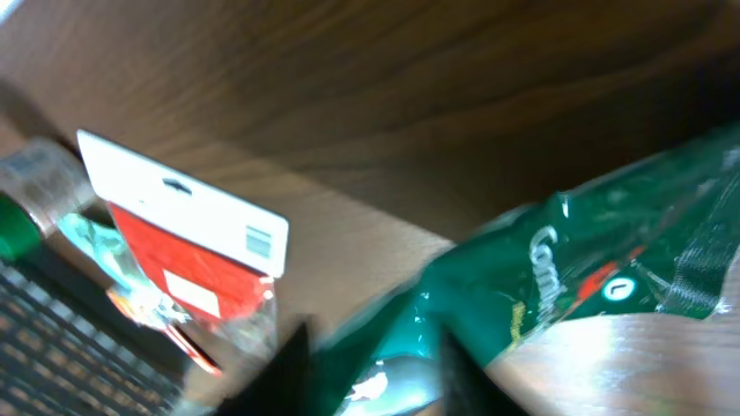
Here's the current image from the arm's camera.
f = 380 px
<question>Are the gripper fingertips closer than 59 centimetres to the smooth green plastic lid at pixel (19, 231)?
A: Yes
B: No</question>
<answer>A</answer>
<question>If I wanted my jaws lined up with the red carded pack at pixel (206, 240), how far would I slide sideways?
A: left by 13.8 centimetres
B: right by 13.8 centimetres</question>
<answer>A</answer>
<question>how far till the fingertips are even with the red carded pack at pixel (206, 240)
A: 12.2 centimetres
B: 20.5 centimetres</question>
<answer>B</answer>
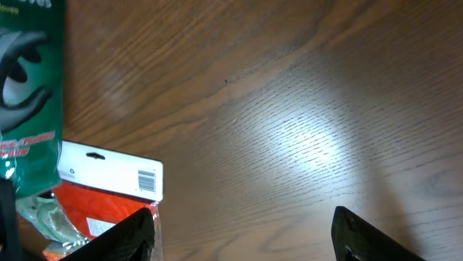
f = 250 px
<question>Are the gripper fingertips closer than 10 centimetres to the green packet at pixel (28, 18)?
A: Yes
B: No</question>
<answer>B</answer>
